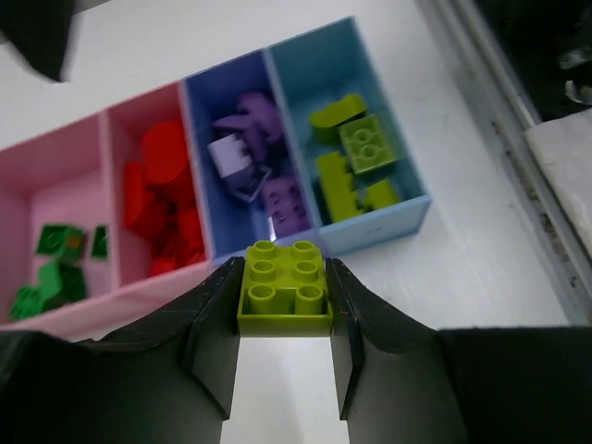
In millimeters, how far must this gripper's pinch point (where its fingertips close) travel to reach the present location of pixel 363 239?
137

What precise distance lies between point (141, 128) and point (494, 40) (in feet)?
1.102

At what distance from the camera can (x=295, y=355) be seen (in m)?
0.283

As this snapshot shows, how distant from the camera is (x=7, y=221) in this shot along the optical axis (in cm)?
35.1

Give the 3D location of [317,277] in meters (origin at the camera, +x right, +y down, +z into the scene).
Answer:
(0.007, 0.018, 0.132)

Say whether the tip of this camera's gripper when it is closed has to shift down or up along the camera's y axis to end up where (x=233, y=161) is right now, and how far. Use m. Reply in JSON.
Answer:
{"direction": "up", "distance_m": 0.067}

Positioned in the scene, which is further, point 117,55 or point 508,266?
point 117,55

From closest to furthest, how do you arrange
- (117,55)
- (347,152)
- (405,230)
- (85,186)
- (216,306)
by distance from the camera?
(216,306) < (405,230) < (347,152) < (85,186) < (117,55)

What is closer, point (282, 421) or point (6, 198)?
point (282, 421)

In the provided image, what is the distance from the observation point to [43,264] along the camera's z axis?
0.354 m

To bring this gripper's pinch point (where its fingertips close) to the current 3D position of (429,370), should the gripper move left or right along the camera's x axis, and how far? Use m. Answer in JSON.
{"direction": "right", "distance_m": 0.020}

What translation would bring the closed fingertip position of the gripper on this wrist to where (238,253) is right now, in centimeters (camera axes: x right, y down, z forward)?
(-3.4, 0.1, 9.1)

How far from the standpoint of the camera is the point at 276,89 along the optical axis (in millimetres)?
276

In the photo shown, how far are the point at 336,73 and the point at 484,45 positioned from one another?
0.141 meters

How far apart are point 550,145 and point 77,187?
1.457 ft

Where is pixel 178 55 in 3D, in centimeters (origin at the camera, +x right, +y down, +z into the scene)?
(-13.6, -19.5, 40.9)

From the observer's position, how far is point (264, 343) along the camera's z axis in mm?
291

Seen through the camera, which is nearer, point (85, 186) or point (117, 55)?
point (85, 186)

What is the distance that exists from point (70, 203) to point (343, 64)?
30.6 centimetres

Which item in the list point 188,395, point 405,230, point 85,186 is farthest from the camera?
point 85,186

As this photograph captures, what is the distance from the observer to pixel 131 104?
1.008 ft

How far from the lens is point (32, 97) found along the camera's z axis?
1.438 feet

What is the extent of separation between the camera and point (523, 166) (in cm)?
30.2

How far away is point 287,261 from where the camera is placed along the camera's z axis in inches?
5.59

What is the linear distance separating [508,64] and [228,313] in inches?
13.43

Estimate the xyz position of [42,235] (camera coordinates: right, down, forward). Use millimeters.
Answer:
(-242, 8, 337)

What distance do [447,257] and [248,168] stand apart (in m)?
0.171
